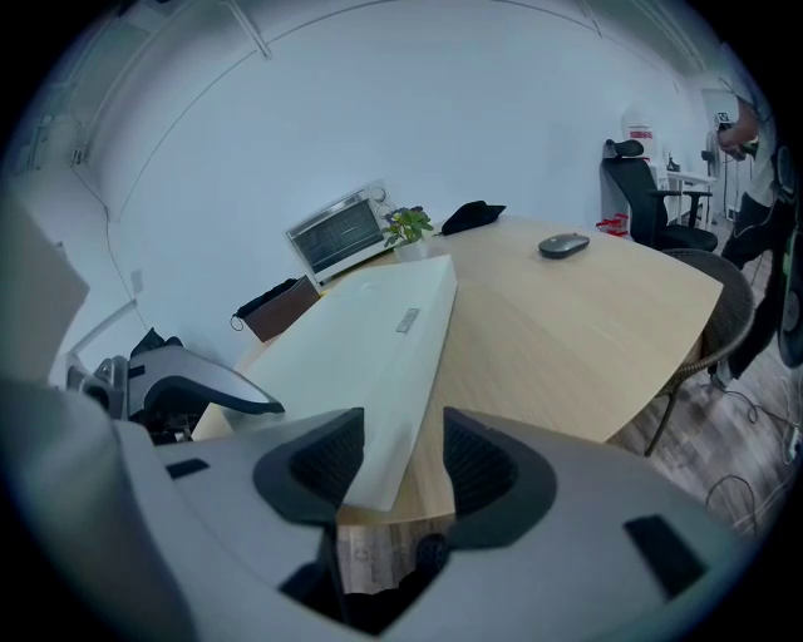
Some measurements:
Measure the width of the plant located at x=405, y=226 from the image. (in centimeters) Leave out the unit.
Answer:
9.8
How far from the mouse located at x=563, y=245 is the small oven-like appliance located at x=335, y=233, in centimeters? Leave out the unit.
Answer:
68.6
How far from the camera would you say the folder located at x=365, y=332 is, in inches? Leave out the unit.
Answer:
6.8
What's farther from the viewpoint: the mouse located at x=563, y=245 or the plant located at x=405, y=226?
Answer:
plant
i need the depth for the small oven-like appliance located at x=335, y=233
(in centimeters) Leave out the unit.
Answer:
65.3
